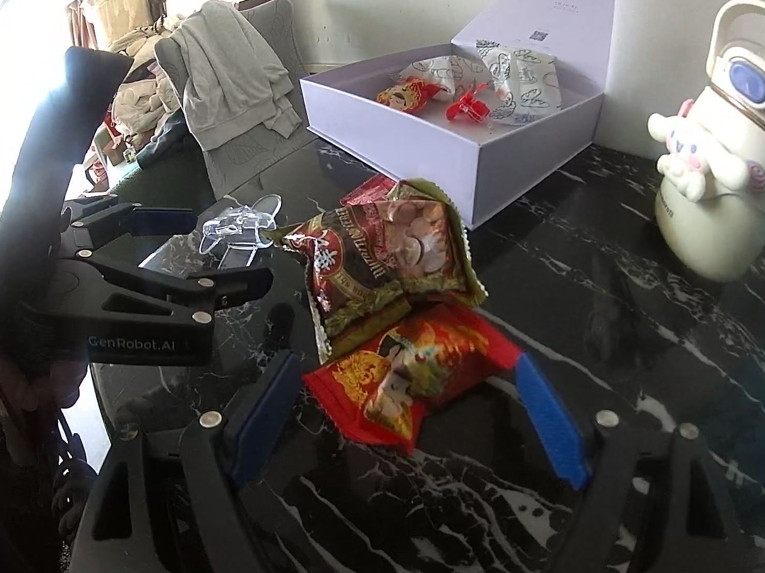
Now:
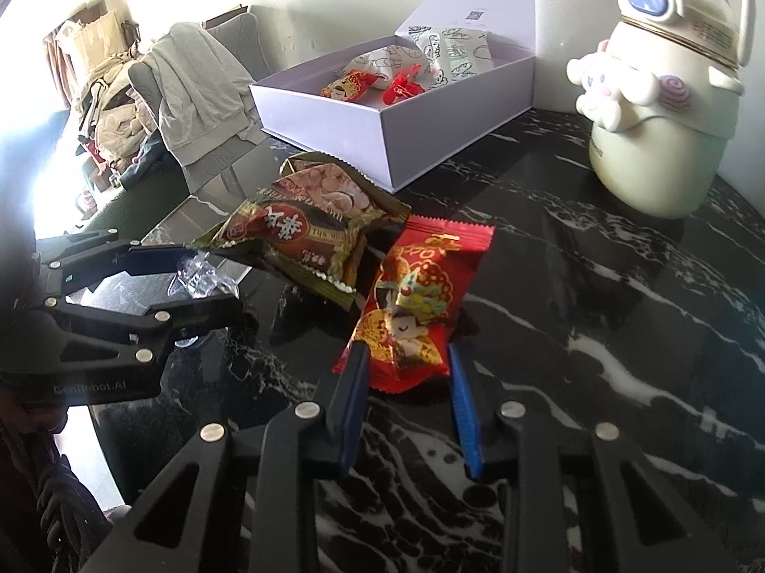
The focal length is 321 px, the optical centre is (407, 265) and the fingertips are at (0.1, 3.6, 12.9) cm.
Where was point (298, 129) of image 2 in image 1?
[354, 136]
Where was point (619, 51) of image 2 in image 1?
[706, 121]
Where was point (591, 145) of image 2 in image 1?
[660, 201]
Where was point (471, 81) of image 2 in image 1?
[555, 118]
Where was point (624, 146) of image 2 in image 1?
[698, 215]
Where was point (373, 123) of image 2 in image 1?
[466, 155]
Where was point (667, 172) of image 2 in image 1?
[733, 247]
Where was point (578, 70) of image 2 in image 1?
[663, 129]
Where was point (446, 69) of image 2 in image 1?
[516, 93]
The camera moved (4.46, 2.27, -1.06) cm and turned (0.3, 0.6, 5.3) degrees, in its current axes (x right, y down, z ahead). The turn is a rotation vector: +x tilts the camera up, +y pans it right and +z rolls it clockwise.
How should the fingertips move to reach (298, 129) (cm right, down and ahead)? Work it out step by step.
Same point in image 1: (354, 136)
Lens distortion: too large to triangulate
Depth ≈ 25.1 cm
Right of the camera ≈ -9.6 cm
Down from the camera ≈ -11.9 cm
From the fingertips = (right, down, depth) - fingertips = (-9.6, -11.9, 25.1) - (0.1, 3.6, 12.9) = (-9.7, -15.5, 12.2) cm
Between the fingers? no
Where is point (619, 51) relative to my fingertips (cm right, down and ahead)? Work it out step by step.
Same point in image 1: (706, 121)
Lens distortion: too large to triangulate
Depth ≈ 12.0 cm
Right of the camera ≈ 11.9 cm
Down from the camera ≈ -12.0 cm
From the fingertips = (right, down, depth) - fingertips = (11.9, -12.0, 12.0) - (0.1, 3.6, 12.9) = (11.8, -15.6, -0.9) cm
Between the fingers? no
